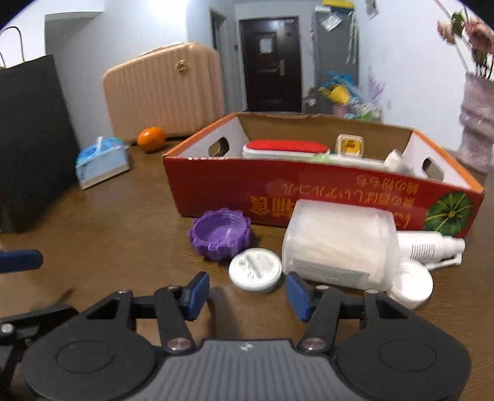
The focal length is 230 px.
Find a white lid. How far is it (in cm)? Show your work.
Pixel: (254, 272)
Edges: (228, 270), (282, 270)
Size in pixels = 282 - 228 = 54 px
Real size ≈ 4.0 cm
Distance = focal length · real size / size in pixels = 230 · 4.0 / 54 = 17.0 cm
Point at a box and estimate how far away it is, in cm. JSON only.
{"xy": [309, 195], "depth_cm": 18.4}
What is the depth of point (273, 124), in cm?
36.7
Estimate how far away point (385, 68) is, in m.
1.29
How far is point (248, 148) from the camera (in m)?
0.33
